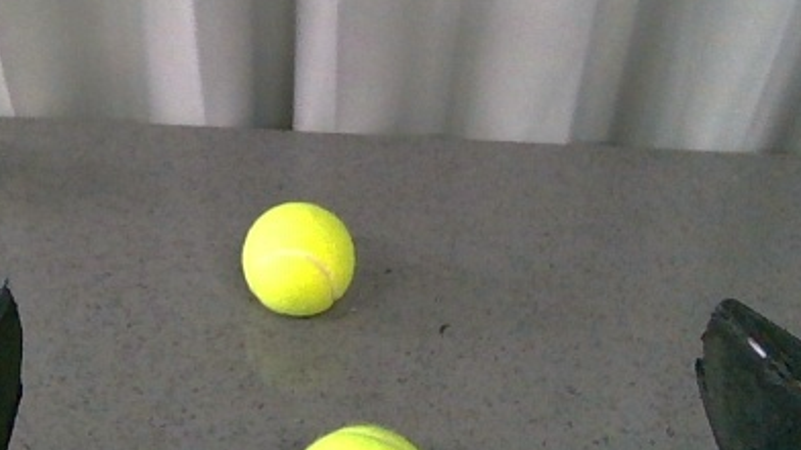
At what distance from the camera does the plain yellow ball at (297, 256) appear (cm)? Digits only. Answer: 46.4
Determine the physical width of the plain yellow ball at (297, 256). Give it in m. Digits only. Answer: 0.068
